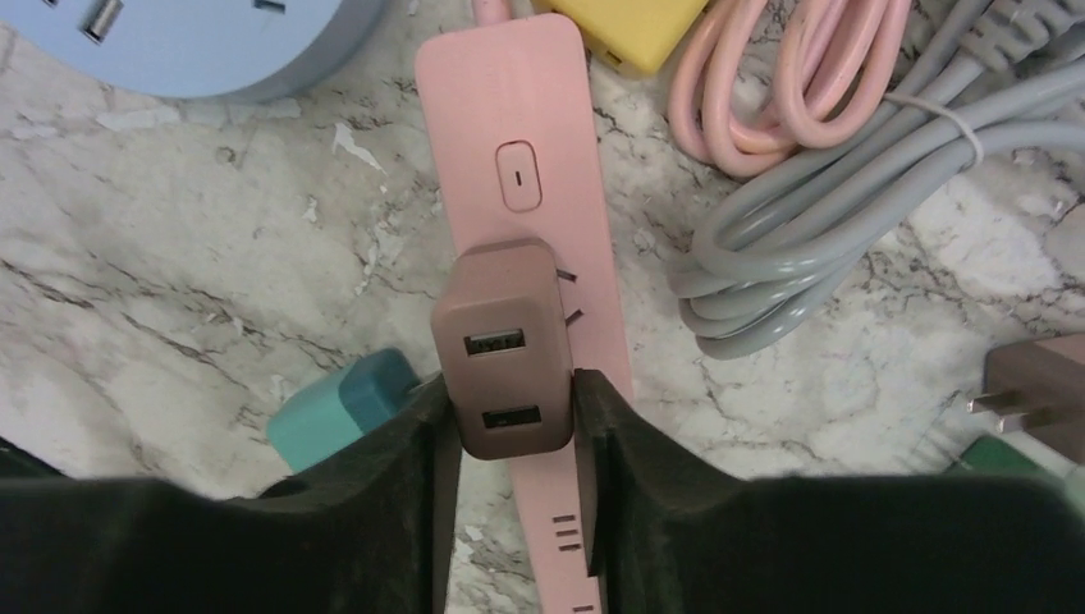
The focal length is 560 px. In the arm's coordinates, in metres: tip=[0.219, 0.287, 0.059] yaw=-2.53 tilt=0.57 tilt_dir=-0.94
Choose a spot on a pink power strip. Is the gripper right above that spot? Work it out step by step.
Pink power strip: pixel (503, 73)
Going straight down, the gripper lands at: (521, 379)
Offset right in the image ≈ -0.003 m
Offset up in the image ≈ 0.077 m
Image right, in the arm's axes = (cos(yaw), sin(yaw)) = (cos(-2.53), sin(-2.53)) = (-0.819, -0.574)
Image up, in the arm's axes = (-sin(yaw), cos(yaw)) = (0.574, -0.819)
Move = offset right × image right + offset up × image up = -0.003 × (-0.819, -0.574) + 0.077 × (0.574, -0.819) = (0.047, -0.061) m
New position = tip + move = (0.219, 0.287) + (0.047, -0.061) = (0.266, 0.226) m
Distance to move = √(0.047² + (-0.061)²) = 0.077 m
Lined up (within 0.02 m)? 0.077 ≥ 0.02, so no
